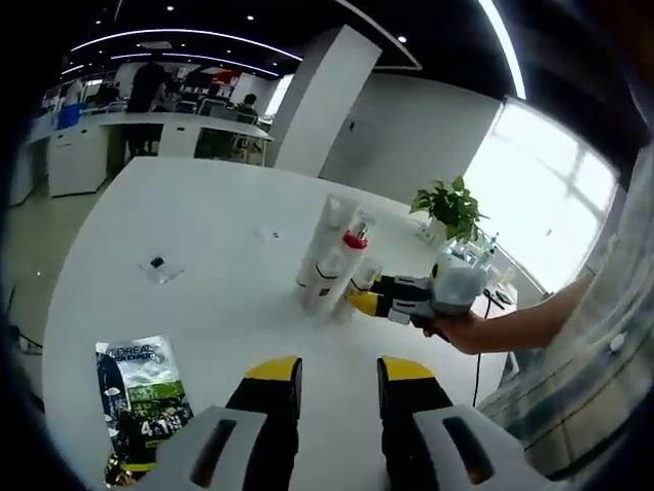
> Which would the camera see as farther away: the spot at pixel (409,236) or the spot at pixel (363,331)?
spot at pixel (409,236)
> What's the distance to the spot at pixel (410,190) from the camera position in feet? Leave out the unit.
8.5
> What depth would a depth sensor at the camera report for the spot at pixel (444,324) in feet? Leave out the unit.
0.9
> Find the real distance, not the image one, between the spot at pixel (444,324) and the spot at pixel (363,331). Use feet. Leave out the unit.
0.5
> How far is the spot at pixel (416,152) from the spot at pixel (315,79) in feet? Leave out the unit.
5.1
